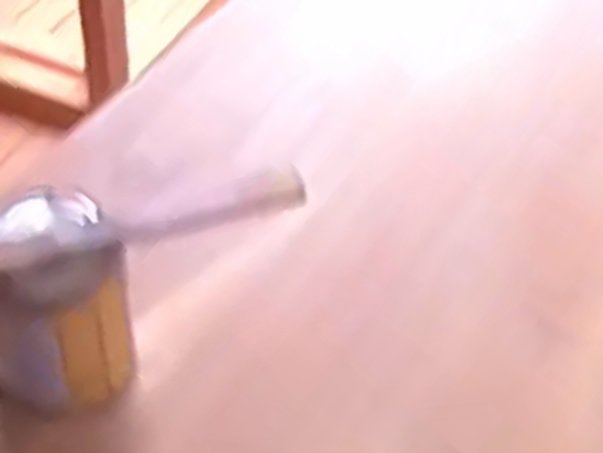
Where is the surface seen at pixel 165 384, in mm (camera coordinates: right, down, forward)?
(-101, 118, 752)

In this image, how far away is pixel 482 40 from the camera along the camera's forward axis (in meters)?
1.103

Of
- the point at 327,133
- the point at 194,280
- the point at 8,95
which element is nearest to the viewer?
the point at 194,280

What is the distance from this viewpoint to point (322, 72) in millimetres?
1049

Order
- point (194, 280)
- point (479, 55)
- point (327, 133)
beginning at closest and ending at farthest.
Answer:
point (194, 280) → point (327, 133) → point (479, 55)

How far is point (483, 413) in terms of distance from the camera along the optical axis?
751 mm

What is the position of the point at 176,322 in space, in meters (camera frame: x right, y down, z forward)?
(-0.098, 0.075, 0.792)

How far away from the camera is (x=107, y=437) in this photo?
0.714m

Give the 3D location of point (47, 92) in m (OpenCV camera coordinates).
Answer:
(-0.413, -0.218, 1.637)

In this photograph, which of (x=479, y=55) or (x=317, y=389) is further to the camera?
(x=479, y=55)

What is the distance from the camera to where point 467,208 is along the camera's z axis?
919 millimetres

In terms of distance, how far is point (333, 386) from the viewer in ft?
2.511

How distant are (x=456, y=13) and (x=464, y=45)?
59 millimetres

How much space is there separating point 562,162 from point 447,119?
120 millimetres

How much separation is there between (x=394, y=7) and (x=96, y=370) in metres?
0.597

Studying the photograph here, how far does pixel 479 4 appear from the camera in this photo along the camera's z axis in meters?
1.153

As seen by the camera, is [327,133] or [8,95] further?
[8,95]

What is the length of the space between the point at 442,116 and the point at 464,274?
0.211m

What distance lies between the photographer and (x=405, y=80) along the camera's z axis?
41.49 inches

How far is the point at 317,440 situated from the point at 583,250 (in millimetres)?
314

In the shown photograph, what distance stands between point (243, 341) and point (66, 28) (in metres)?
1.273

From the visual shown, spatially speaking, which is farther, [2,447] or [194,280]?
[194,280]

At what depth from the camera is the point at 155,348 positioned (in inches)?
30.30
